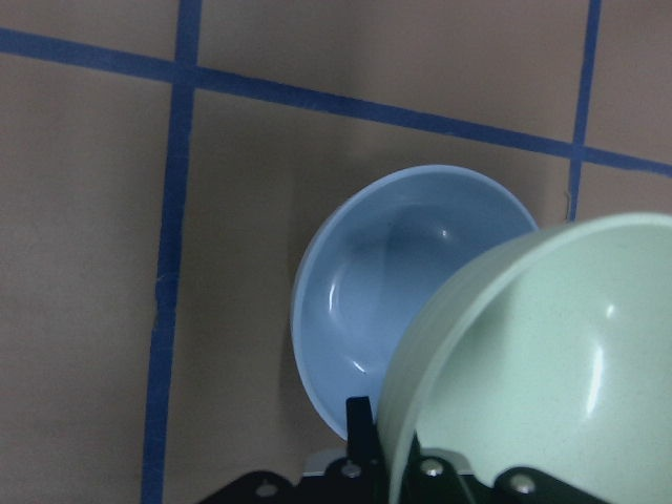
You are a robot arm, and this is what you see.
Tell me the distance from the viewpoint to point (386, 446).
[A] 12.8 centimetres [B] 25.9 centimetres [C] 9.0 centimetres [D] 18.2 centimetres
[A] 12.8 centimetres

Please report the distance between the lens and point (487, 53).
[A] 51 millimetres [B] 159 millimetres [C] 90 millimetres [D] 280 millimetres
[D] 280 millimetres

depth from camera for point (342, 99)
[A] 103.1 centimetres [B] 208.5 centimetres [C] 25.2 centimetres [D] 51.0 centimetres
[C] 25.2 centimetres

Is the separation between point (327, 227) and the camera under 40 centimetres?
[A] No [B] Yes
[B] Yes

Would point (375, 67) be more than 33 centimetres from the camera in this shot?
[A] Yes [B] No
[B] No

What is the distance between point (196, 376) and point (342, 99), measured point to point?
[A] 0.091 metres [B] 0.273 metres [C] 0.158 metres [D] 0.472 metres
[C] 0.158 metres

